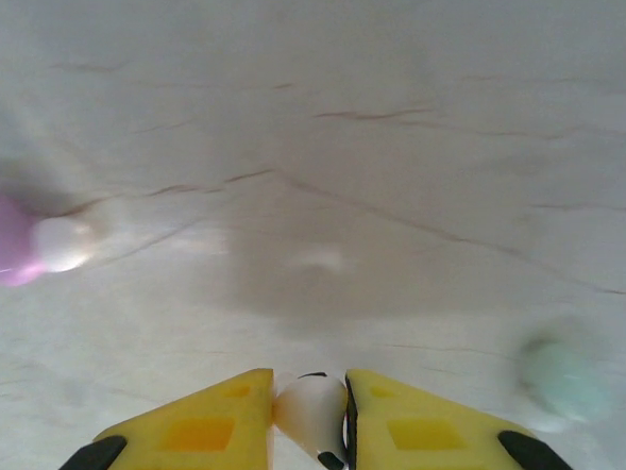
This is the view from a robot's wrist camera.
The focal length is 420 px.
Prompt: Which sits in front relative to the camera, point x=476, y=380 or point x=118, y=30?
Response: point x=118, y=30

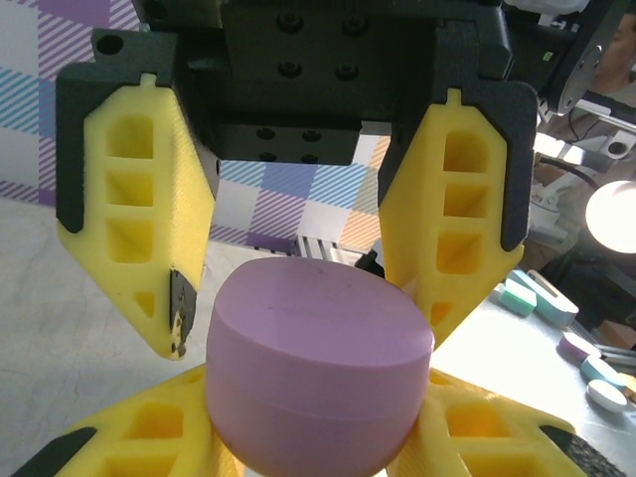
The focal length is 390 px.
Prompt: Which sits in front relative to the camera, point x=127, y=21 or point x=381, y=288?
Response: point x=381, y=288

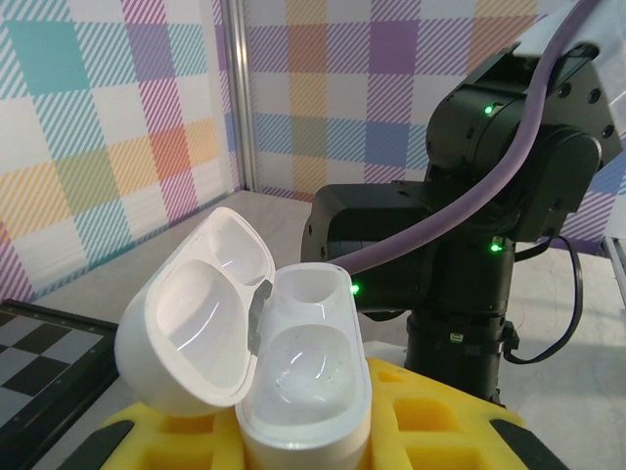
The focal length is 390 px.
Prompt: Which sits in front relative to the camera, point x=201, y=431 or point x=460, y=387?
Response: point x=201, y=431

